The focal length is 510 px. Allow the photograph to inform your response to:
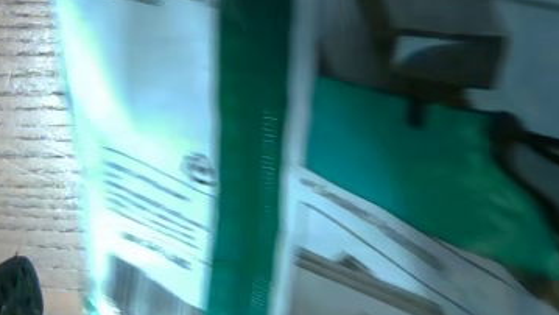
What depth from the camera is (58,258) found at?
172 millimetres

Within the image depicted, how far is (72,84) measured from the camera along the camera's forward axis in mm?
136

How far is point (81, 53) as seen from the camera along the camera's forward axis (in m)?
0.130

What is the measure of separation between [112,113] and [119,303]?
0.233ft

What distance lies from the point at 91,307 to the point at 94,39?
102mm

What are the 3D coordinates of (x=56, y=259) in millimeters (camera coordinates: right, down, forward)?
(-74, 34, 172)

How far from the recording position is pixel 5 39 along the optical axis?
127 millimetres

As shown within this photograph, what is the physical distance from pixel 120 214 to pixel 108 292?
3.5cm

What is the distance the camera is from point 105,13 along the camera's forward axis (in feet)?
0.405

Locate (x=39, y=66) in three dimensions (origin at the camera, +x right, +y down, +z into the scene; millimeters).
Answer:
(-64, -24, 133)

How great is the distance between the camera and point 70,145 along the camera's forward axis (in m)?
0.147

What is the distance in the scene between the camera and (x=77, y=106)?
139 millimetres

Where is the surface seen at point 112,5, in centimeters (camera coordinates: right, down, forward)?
(-4.1, -3.8, 12.2)

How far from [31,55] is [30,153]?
3.2 cm

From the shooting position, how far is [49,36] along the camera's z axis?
12.8 cm

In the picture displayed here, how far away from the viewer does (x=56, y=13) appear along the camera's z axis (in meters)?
0.125
